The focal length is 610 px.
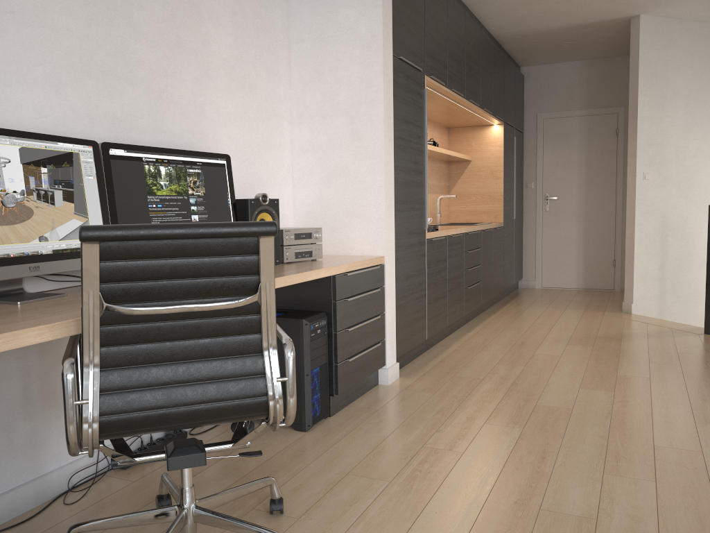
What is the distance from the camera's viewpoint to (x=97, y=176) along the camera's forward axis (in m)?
2.24

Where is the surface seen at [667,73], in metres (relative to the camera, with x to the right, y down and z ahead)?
(2.87, -1.77, 5.65)

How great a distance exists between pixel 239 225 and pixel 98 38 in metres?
1.36

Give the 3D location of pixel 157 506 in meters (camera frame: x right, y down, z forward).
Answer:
(-0.68, 0.82, 2.10)

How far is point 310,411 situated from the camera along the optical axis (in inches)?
111

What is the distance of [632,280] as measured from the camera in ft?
18.8

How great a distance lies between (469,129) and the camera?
6588 millimetres

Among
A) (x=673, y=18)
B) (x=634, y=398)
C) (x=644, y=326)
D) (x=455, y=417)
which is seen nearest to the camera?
(x=455, y=417)

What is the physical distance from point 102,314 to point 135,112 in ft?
4.32

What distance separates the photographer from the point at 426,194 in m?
4.15

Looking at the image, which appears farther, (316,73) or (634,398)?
(316,73)

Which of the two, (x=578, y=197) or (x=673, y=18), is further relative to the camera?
(x=578, y=197)

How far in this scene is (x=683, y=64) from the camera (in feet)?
18.7

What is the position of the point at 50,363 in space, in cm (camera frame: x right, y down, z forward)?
(-109, 35, 221)

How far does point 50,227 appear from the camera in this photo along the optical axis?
2.02m

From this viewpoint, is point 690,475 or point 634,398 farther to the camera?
point 634,398

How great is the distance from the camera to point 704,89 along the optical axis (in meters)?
5.82

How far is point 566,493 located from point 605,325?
3.35 metres

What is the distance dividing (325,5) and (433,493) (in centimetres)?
269

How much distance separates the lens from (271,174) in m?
3.50

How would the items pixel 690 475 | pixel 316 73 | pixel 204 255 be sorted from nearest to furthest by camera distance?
pixel 204 255 → pixel 690 475 → pixel 316 73

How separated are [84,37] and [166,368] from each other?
1427 millimetres

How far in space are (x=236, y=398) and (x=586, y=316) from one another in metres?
4.65
